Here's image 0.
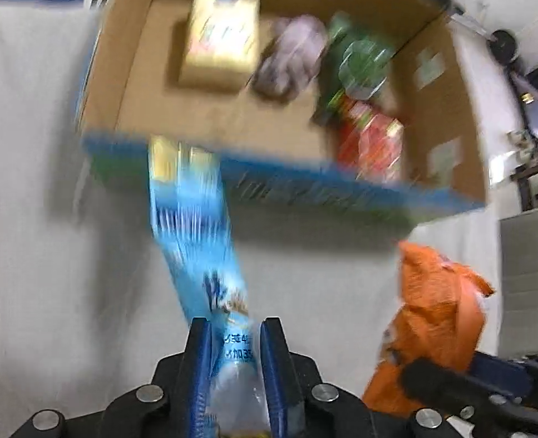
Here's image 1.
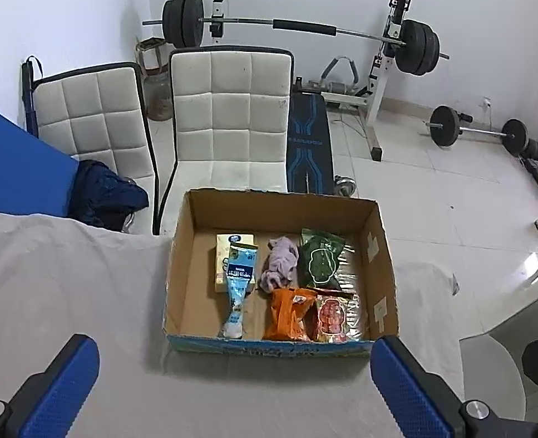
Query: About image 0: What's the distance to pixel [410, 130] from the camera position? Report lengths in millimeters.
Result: 372 millimetres
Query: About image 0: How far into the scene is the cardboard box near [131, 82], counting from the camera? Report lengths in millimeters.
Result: 278 millimetres
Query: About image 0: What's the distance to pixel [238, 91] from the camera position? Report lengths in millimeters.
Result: 313 millimetres
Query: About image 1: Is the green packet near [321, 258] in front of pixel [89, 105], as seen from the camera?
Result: Yes
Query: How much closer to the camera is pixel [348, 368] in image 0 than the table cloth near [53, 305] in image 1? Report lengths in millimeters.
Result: 211 millimetres
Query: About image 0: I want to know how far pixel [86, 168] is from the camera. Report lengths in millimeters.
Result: 258 millimetres
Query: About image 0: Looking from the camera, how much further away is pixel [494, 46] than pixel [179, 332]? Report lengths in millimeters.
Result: 1708 millimetres
